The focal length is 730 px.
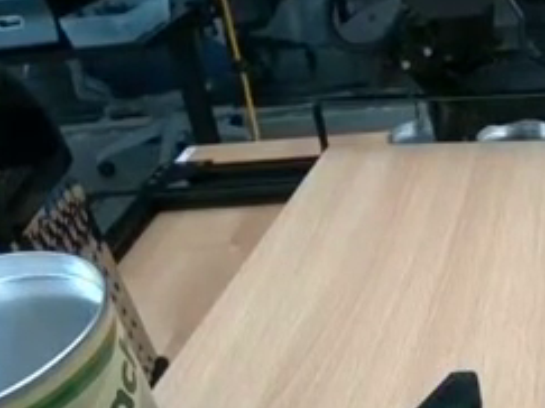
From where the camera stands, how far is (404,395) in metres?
0.266

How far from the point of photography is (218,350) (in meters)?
0.318

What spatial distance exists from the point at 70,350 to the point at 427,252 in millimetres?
224

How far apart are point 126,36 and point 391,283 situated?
73.97 inches

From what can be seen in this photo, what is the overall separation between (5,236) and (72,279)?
23.4 cm

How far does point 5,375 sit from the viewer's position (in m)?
0.192

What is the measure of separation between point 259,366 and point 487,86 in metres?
0.277

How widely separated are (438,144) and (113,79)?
124.69 inches

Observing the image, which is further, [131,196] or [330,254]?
[131,196]

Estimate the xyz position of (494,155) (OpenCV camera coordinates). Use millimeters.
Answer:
(135, -30, 431)

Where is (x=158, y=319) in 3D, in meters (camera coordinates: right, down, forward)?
(-0.091, 0.097, 0.633)

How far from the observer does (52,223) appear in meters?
0.456

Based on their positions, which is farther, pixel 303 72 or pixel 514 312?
pixel 303 72

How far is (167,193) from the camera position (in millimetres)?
838

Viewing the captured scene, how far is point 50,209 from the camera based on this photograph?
461 millimetres

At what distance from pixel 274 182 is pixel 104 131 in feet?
10.493

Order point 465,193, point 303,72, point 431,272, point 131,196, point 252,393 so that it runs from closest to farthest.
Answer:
point 252,393 → point 431,272 → point 465,193 → point 131,196 → point 303,72

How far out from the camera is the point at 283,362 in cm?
30.2

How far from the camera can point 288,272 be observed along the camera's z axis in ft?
1.192

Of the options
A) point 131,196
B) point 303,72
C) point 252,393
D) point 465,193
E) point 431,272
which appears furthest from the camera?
point 303,72

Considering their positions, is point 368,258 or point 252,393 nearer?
point 252,393

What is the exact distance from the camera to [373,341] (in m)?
0.299

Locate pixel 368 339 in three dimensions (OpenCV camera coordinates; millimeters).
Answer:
(40, 57, 301)
